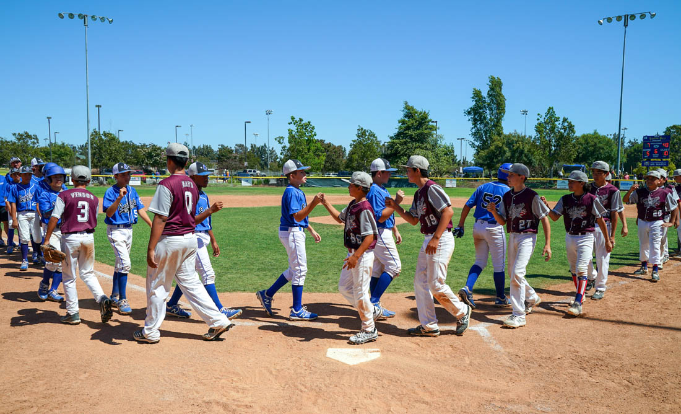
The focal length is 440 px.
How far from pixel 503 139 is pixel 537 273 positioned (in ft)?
168

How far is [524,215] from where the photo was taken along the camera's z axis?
5602 mm

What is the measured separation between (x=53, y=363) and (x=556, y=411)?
15.1 feet

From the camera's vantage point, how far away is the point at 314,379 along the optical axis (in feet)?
13.2

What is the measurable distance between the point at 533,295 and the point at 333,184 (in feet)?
145

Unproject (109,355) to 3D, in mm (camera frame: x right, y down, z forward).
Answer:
(-2384, 1529, 4539)

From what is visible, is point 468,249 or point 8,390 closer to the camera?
point 8,390

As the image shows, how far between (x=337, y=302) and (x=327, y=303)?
0.54 feet

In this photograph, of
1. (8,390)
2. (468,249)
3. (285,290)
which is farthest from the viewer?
(468,249)

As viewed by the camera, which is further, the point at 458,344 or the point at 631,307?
the point at 631,307

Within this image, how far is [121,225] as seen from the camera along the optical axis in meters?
6.12

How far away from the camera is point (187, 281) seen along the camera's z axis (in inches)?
190

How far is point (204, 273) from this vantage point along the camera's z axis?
18.7ft

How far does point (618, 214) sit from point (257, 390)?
7147 mm

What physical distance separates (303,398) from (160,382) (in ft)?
4.29

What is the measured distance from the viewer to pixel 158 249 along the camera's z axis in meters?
4.63

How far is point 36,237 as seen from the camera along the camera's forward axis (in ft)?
28.8

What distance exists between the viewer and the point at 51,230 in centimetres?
553

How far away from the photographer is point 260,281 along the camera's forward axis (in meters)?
8.08

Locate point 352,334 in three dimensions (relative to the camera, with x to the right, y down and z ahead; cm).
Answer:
(15, 155, 534)

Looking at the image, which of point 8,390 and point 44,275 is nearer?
point 8,390

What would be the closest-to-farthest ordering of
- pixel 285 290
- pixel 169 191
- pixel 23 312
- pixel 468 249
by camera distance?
1. pixel 169 191
2. pixel 23 312
3. pixel 285 290
4. pixel 468 249

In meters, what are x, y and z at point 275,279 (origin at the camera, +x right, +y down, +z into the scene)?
(-1.22, 1.35, 8.25)
